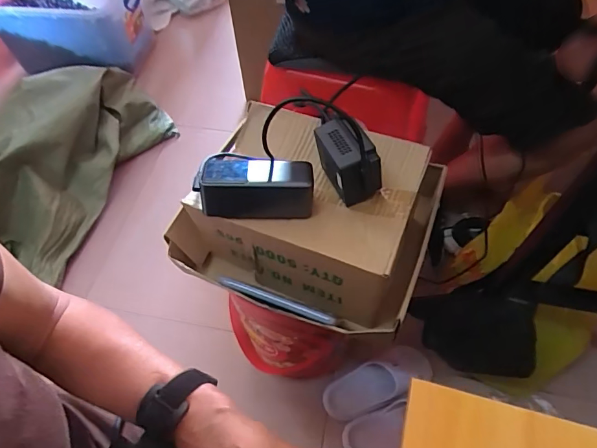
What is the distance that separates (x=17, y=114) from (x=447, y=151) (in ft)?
3.487

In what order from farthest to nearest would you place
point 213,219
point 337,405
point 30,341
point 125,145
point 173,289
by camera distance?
point 173,289 → point 125,145 → point 337,405 → point 213,219 → point 30,341

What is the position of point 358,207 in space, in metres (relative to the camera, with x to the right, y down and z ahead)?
(0.071, -0.020, 0.521)

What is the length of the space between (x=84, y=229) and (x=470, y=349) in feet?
2.859

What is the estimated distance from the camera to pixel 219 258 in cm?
63.9

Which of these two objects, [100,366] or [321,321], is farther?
[321,321]

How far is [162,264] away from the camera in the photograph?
1350 mm

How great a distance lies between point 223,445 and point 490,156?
66.8 cm

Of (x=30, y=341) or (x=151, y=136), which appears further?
(x=151, y=136)

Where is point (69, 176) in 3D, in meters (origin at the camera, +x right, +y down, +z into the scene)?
(-0.560, -0.116, 1.069)

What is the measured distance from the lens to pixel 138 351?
0.341m

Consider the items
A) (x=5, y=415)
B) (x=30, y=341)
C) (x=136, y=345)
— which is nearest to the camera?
(x=5, y=415)

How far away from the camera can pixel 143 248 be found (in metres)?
1.328

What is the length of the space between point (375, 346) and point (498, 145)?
1.405 ft

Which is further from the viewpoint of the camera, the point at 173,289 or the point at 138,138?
the point at 173,289

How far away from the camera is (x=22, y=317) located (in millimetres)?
306

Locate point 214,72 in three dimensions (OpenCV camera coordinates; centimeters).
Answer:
(-26.5, -47.4, 136.9)

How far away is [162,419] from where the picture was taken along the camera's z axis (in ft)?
1.008

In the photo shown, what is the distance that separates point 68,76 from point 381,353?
3.347 ft

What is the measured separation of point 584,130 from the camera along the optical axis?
627 mm

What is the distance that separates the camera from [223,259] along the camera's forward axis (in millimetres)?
640

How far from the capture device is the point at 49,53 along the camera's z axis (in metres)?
1.195

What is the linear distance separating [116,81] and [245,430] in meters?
1.053
